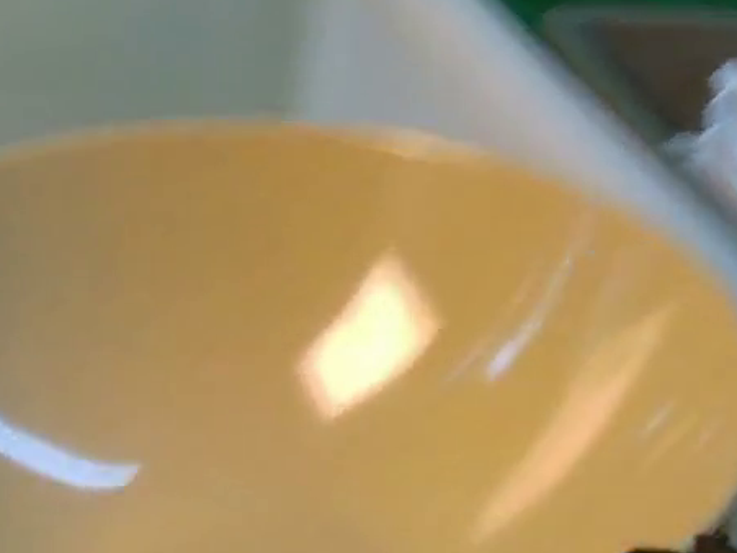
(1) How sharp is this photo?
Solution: Blurry and soft
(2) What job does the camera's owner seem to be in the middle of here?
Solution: It isn't clear from this view, but the camera is very close to a shiny rounded surface, perhaps to handle it.
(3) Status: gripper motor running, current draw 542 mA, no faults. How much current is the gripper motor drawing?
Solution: 542 mA
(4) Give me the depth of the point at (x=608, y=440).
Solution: Approximately 32.7cm
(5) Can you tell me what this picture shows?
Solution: A glossy yellow-orange curved surface, likely a bowl, fills most of the view, with pale surfaces behind it and something white and fluffy at the right edge.
